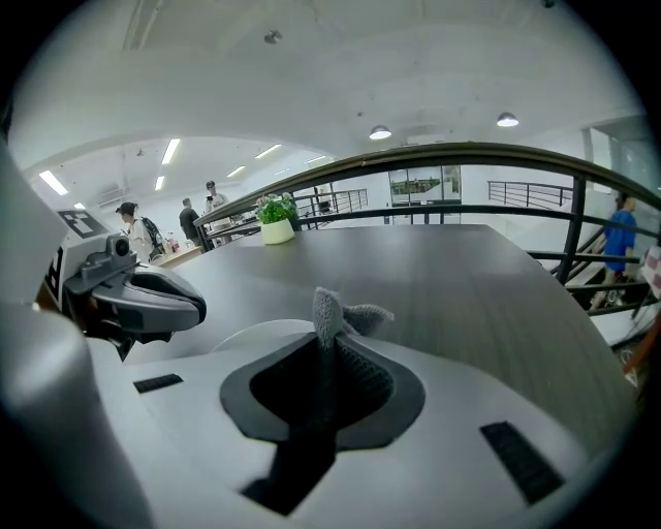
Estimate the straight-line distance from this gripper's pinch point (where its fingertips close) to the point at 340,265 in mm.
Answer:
212

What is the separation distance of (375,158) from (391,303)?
566 millimetres

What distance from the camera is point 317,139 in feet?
11.088

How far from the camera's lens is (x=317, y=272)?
301 millimetres

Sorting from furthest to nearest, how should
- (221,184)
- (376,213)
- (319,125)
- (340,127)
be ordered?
(221,184)
(340,127)
(319,125)
(376,213)

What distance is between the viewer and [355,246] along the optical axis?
0.395 metres

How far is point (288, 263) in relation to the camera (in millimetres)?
368

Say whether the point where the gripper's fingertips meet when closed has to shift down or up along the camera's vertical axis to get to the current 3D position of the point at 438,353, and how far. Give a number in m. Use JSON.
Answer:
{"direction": "down", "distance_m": 0.030}

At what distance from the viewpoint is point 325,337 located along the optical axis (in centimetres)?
9.4

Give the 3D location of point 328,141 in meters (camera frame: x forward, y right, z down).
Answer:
(3.740, 0.064, -3.260)

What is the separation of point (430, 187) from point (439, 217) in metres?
1.564

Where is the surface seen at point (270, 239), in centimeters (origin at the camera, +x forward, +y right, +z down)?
(57.2, -21.5, -7.4)

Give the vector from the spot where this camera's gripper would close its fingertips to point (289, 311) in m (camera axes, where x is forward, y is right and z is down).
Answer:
(0.100, -0.044, 0.020)

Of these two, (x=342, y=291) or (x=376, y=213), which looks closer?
(x=342, y=291)

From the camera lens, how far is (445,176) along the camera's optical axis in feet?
17.954

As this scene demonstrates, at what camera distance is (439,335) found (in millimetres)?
123

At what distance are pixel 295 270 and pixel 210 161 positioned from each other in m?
6.393

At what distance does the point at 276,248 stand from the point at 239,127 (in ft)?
8.719

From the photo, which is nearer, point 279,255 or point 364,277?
point 364,277

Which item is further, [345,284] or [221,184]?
[221,184]

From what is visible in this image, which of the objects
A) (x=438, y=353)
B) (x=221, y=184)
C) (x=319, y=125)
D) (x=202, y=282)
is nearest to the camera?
(x=438, y=353)

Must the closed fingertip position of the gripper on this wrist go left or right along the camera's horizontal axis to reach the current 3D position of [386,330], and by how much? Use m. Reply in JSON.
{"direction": "right", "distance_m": 0.069}

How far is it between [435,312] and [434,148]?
1.888 feet

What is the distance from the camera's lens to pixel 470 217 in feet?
17.391

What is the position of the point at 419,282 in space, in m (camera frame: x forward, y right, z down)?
(0.206, 0.135, 0.035)

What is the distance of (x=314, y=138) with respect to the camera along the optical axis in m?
3.277

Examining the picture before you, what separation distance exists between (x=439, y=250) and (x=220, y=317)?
42.3 cm
